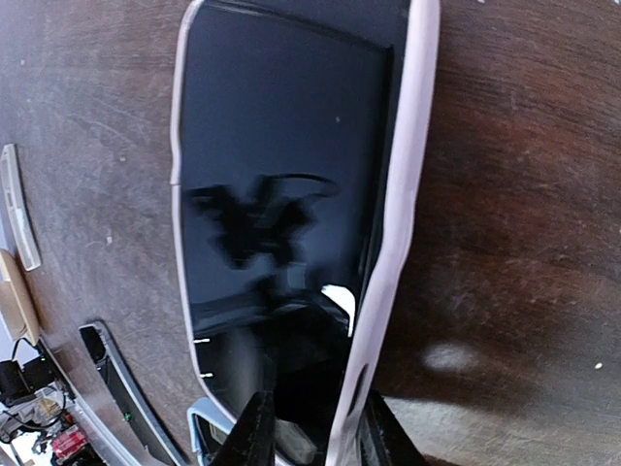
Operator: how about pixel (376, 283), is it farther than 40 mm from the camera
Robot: Yes
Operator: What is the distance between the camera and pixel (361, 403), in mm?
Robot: I'd estimate 85 mm.
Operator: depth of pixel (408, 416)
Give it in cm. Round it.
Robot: Somewhere near 9 cm.
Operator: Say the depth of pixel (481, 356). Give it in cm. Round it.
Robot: Estimated at 8 cm.
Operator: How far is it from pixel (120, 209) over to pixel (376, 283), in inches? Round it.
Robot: About 5 in, straight-line.
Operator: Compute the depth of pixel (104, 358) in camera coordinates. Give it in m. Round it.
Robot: I'd estimate 0.22 m.
